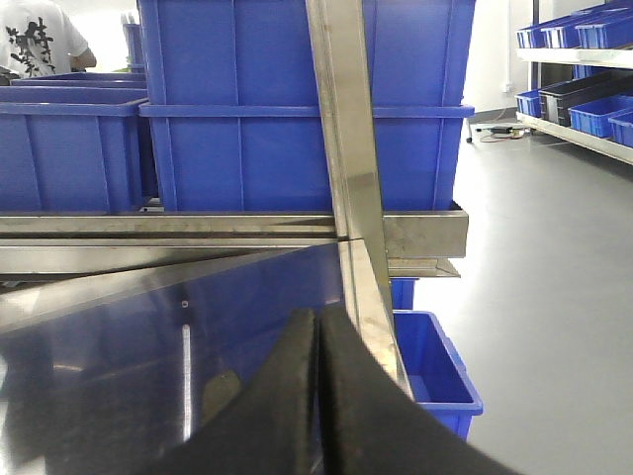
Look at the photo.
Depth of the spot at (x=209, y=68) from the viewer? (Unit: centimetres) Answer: 67.7 centimetres
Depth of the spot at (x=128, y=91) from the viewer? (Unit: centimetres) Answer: 87.0 centimetres
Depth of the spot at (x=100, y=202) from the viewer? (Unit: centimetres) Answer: 74.1 centimetres
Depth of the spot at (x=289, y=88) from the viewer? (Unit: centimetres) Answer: 68.8 centimetres
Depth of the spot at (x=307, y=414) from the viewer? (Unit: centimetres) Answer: 7.7 centimetres
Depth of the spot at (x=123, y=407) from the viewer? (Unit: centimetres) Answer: 38.6 centimetres
